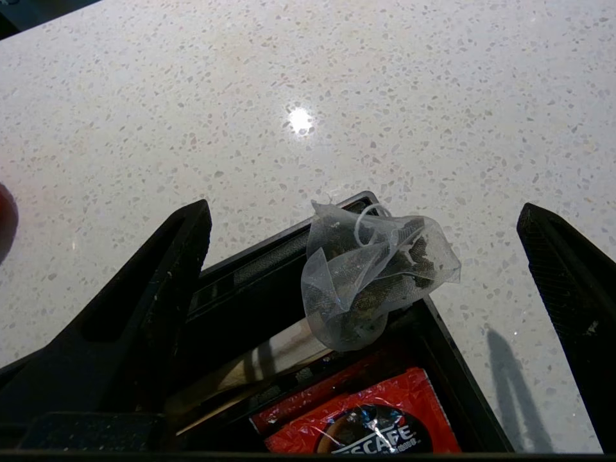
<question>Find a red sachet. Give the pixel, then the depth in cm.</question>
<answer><362, 427>, 14.3 cm</answer>
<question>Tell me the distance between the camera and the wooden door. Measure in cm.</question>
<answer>I don't see any wooden door in this image.</answer>
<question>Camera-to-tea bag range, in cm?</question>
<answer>Maybe 10.7 cm.</answer>
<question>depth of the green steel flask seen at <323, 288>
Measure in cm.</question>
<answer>I'd need a view that shows the green steel flask, and this one doesn't.</answer>
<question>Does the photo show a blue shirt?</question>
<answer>no</answer>
